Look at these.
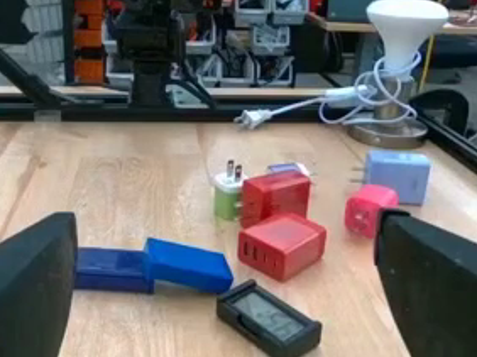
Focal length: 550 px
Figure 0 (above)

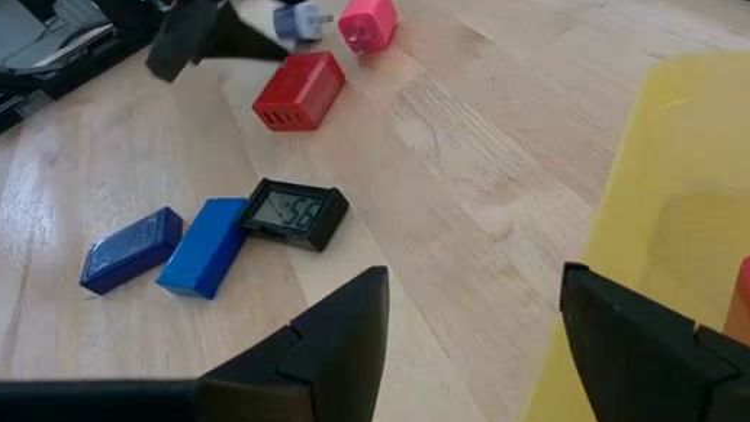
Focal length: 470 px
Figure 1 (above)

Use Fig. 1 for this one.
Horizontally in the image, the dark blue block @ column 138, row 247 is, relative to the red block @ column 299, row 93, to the left.
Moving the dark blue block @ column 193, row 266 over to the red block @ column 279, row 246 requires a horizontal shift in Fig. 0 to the right.
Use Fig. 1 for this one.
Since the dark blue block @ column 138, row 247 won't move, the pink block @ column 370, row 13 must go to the left in the image to meet it.
